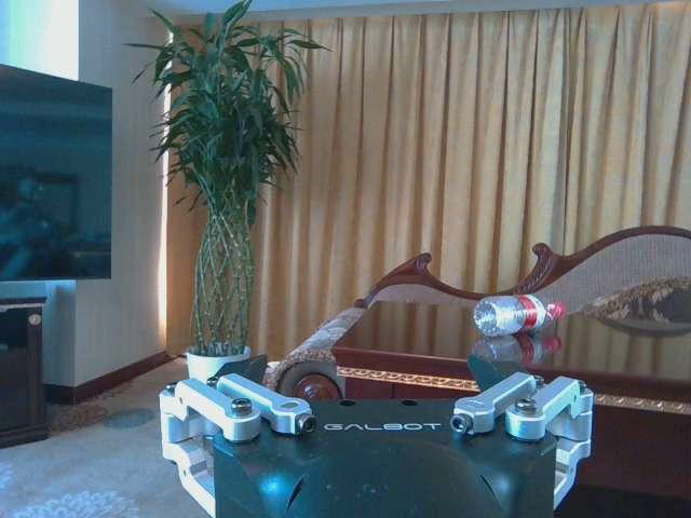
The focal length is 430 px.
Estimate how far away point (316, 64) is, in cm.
273.6
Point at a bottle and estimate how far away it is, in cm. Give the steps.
Position in the image: (500, 315)
Edge pixels: (517, 295), (519, 331)
Apparent size = sqrt((519 - 517)^2 + (331 - 295)^2) = 36 px
True size ≈ 6.1 cm
Depth = focal length * true size / apparent size = 430 * 6.1 / 36 = 72.9 cm
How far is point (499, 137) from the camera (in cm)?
255.1
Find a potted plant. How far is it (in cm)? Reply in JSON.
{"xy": [227, 132], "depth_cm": 203.8}
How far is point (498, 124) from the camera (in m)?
2.548
